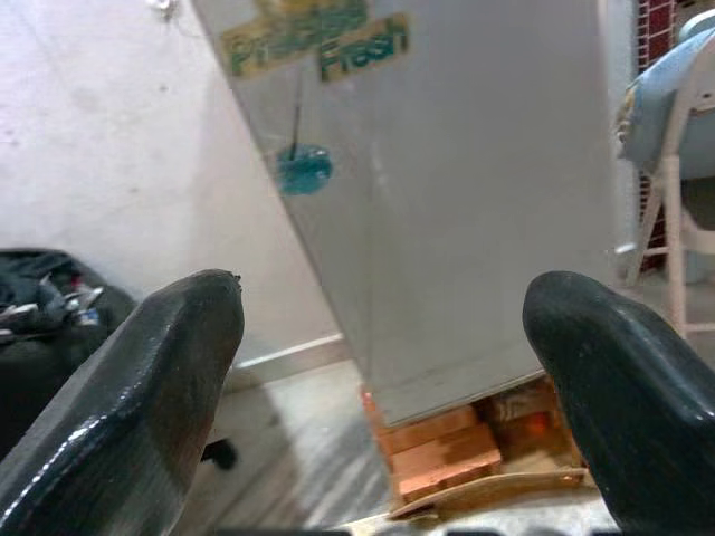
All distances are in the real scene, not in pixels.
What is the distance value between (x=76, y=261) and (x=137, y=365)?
1178mm

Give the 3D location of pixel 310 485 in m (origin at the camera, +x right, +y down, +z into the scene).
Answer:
(-0.108, 0.465, 0.978)

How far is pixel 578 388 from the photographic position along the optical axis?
8.2cm

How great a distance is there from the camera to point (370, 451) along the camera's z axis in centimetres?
100.0

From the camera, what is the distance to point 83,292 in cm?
100.3

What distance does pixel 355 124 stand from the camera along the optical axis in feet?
1.781

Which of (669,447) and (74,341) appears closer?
(669,447)

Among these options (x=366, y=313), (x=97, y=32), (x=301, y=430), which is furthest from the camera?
(x=301, y=430)

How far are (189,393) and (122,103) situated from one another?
1029 millimetres

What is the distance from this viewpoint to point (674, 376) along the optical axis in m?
0.061

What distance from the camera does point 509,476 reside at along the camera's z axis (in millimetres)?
800

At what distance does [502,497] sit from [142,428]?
90.5 centimetres

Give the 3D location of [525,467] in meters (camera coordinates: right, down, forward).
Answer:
(0.312, 0.373, 0.855)

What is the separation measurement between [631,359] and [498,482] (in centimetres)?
85.2

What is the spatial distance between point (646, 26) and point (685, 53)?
382mm

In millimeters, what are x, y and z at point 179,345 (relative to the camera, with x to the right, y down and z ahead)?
(-27, 11, 69)

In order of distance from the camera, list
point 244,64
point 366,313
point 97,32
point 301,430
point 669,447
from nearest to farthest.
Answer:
point 669,447 → point 244,64 → point 366,313 → point 97,32 → point 301,430

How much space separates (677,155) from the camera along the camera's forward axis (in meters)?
0.702

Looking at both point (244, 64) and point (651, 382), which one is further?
point (244, 64)

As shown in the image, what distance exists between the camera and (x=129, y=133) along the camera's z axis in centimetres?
94.9

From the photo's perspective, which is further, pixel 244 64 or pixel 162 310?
pixel 244 64

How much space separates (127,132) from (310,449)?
2.638 ft

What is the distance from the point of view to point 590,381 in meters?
0.077
